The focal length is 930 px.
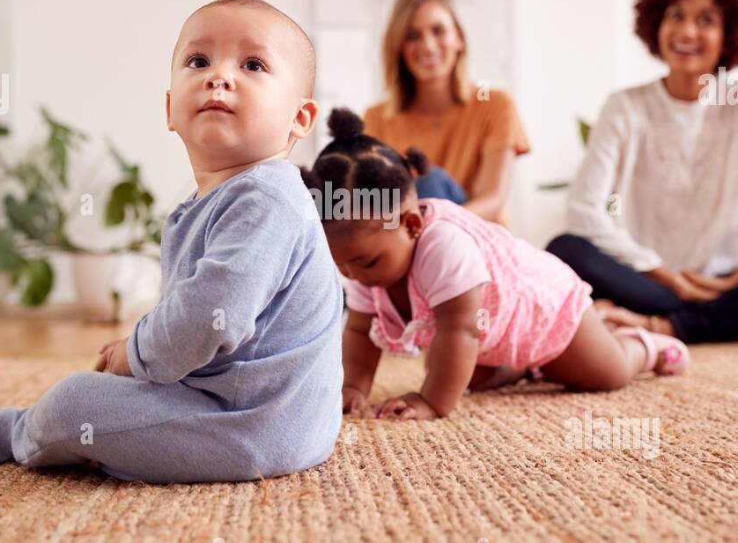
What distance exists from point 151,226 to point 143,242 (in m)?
0.07

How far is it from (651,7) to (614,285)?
80 centimetres

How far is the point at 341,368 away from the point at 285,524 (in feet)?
0.93

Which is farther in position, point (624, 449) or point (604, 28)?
point (604, 28)

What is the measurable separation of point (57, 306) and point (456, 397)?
2846mm

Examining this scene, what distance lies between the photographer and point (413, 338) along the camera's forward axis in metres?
1.34

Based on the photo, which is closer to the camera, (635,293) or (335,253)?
(335,253)

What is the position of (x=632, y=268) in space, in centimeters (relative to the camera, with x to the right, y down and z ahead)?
(63, -1, 226)

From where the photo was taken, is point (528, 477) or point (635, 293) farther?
point (635, 293)

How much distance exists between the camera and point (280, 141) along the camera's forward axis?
1003mm

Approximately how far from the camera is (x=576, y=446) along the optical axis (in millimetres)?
1104

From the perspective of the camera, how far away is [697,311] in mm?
2280

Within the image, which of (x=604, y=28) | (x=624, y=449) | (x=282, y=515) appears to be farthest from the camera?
(x=604, y=28)

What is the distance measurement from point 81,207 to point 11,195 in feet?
1.44

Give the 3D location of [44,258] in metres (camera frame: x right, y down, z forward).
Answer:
(-1.13, -0.04, 3.23)

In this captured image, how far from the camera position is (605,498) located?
0.86m

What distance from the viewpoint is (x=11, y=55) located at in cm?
384

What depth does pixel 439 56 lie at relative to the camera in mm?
2423

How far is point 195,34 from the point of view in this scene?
0.97 m

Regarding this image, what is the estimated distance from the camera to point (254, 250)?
2.93 feet

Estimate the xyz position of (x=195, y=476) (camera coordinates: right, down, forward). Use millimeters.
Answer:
(-176, 208, 950)

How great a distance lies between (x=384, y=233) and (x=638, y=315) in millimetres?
1180

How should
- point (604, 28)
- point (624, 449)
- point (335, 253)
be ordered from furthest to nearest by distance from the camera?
1. point (604, 28)
2. point (335, 253)
3. point (624, 449)
